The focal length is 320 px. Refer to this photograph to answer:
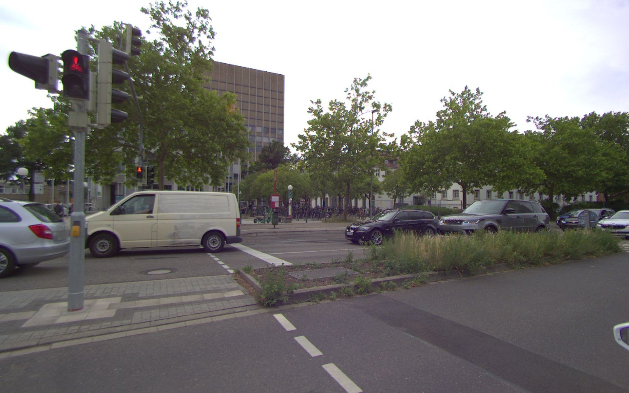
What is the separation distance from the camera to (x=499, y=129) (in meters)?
32.7

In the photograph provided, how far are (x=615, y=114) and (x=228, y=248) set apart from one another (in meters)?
53.3

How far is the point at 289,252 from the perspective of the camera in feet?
33.0

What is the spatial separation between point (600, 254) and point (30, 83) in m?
14.2

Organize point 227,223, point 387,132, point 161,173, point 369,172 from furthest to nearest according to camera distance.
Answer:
point 387,132
point 369,172
point 161,173
point 227,223

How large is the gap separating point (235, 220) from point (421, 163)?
83.1ft

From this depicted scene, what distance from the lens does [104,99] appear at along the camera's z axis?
4.30m

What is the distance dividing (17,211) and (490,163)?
30345mm

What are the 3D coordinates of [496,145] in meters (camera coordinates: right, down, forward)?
(15.17, -4.31, 27.28)

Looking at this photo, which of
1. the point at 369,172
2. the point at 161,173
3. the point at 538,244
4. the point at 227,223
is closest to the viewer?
the point at 538,244

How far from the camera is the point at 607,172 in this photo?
130 ft

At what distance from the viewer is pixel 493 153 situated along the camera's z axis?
28.5 meters

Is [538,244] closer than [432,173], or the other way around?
[538,244]

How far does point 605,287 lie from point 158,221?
426 inches

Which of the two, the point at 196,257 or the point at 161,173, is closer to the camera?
the point at 196,257

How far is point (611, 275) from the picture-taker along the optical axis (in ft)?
23.6

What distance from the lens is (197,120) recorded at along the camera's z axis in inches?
688

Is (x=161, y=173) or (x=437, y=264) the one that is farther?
(x=161, y=173)

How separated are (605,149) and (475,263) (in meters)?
39.4

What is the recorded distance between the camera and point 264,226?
18.6 meters

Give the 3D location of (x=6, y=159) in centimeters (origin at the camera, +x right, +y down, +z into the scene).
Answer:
(-5947, -719, 6182)

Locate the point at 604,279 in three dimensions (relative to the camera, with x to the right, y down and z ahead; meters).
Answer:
(5.96, 1.61, 6.69)

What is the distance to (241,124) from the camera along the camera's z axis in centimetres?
1881
